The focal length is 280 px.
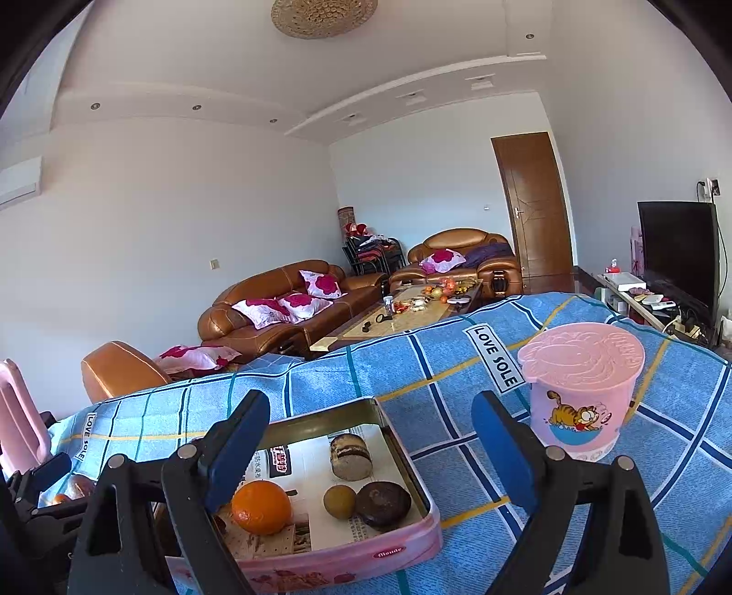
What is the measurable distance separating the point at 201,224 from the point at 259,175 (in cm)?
110.4

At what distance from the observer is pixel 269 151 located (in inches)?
121.22

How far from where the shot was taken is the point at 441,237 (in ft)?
11.878

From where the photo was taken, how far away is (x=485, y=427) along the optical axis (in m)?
0.096

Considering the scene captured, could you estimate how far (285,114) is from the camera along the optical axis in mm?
2814

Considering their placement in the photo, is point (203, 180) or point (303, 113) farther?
point (303, 113)

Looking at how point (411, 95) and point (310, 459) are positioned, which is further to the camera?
point (411, 95)

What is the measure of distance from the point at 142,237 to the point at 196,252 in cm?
60.1

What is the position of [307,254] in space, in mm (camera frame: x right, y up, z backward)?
(-826, 810, -3644)

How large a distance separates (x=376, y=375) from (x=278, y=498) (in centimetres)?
16.9

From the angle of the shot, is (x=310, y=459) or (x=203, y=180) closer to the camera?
(x=310, y=459)

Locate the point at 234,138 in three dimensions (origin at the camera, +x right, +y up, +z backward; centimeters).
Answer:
(-160.3, 209.9, -257.2)

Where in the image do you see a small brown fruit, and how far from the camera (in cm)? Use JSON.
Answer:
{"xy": [340, 501], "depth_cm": 16.6}

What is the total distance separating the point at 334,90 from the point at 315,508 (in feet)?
12.191

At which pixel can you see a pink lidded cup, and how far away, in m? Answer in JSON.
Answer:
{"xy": [578, 389], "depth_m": 0.132}

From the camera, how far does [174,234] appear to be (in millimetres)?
2038

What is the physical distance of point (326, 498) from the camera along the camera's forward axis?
171 millimetres

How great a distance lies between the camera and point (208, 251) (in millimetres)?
2384

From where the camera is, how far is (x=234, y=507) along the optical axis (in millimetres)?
155

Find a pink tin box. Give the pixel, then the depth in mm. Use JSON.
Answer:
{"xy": [411, 539], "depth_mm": 111}
